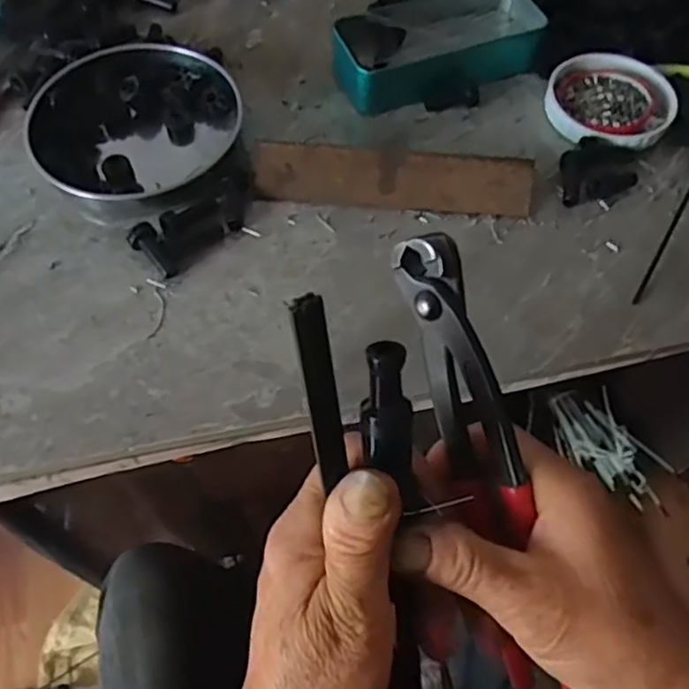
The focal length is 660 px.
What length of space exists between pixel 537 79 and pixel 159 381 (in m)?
0.36

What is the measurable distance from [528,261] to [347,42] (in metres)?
0.21

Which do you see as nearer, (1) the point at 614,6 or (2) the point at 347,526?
(2) the point at 347,526

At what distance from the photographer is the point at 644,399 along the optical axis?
1.01 meters

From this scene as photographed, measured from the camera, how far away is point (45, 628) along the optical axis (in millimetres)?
1032

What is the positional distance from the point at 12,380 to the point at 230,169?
0.19 metres

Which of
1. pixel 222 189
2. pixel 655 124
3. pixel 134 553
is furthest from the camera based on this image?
pixel 134 553

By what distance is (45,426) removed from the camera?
35.8 cm

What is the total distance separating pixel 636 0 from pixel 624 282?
281 millimetres

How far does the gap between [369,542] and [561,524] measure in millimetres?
74

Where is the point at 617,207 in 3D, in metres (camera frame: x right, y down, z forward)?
(0.183, -0.092, 0.442)

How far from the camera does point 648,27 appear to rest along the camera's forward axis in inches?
20.31

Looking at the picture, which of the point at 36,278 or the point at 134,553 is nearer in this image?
the point at 36,278

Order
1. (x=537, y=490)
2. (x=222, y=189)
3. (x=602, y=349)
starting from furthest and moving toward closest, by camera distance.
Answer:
(x=222, y=189)
(x=602, y=349)
(x=537, y=490)

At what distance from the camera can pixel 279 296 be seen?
40.1 cm

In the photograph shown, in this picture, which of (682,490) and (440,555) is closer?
(440,555)

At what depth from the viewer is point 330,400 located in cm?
22.2

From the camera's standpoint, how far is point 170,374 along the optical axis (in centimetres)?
37.3

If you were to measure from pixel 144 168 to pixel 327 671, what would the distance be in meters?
0.37

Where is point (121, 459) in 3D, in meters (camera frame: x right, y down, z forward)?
(-0.120, 0.062, 0.355)

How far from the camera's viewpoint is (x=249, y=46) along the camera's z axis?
0.53 meters

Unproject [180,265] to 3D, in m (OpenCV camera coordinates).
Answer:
(-0.102, -0.049, 0.410)

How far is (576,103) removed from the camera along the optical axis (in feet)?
1.57
